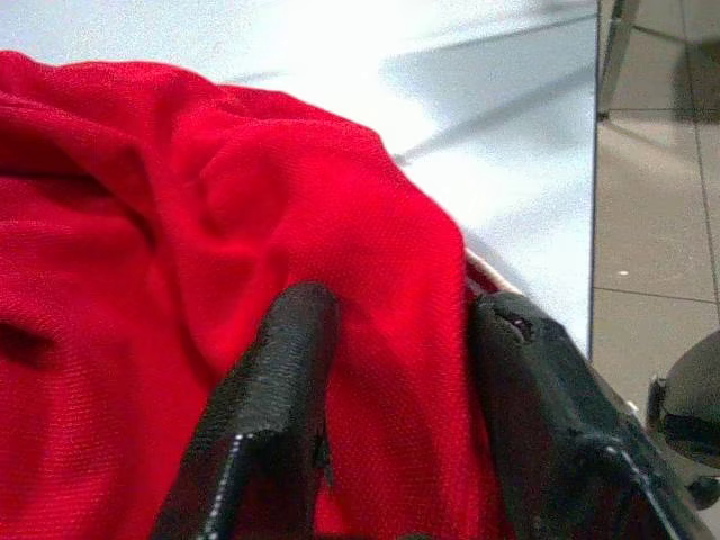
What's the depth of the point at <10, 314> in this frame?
Approximately 9.7 centimeters.
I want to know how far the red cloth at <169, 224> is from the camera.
Approximately 12.6 centimeters.
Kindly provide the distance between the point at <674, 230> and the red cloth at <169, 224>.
Approximately 105.2 centimeters.
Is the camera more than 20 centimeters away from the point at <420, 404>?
No.
